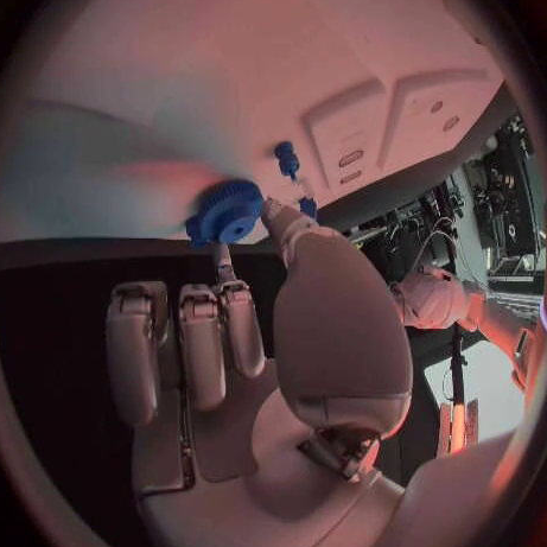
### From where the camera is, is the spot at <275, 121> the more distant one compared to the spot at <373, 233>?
No

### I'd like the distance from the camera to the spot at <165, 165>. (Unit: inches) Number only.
2.8

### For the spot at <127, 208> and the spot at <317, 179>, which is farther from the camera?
spot at <317, 179>

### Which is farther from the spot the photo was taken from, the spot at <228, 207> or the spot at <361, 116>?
spot at <228, 207>

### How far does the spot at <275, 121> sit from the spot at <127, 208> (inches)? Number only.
4.4

